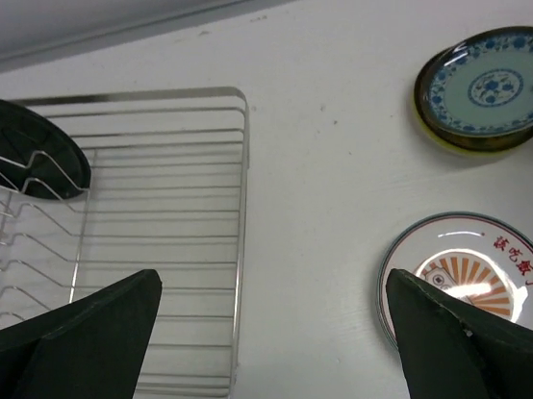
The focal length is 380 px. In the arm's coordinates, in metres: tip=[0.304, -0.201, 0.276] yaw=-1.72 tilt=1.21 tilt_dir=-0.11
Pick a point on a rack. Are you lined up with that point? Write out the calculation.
Rack: pixel (162, 207)
Where the gripper would land if it went straight down: (306, 330)
Error right in the image ≈ -0.174 m
Error up in the image ≈ 0.150 m
Image right, in the arm's axes = (cos(yaw), sin(yaw)) = (cos(-1.72), sin(-1.72)) = (-0.149, -0.989)
Image up, in the arm's axes = (-sin(yaw), cos(yaw)) = (0.989, -0.149)
Move = error right × image right + error up × image up = -0.174 × (-0.149, -0.989) + 0.150 × (0.989, -0.149) = (0.174, 0.150) m
Goal = tip + move = (0.304, -0.201) + (0.174, 0.150) = (0.478, -0.051) m
Length of the move = √(0.174² + 0.150²) = 0.230 m
Lined up (within 0.02 m)? 0.230 ≥ 0.02, so no
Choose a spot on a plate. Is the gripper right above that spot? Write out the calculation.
Plate: pixel (478, 91)
Where the gripper would land if it went straight down: (306, 330)
Error right in the image ≈ 0.206 m
Error up in the image ≈ 0.262 m
Image right, in the arm's axes = (cos(yaw), sin(yaw)) = (cos(-1.72), sin(-1.72)) = (-0.149, -0.989)
Image up, in the arm's axes = (-sin(yaw), cos(yaw)) = (0.989, -0.149)
Move = error right × image right + error up × image up = 0.206 × (-0.149, -0.989) + 0.262 × (0.989, -0.149) = (0.228, -0.243) m
Goal = tip + move = (0.304, -0.201) + (0.228, -0.243) = (0.532, -0.444) m
Length of the move = √(0.228² + (-0.243)²) = 0.333 m
Lined up (within 0.02 m)? 0.333 ≥ 0.02, so no
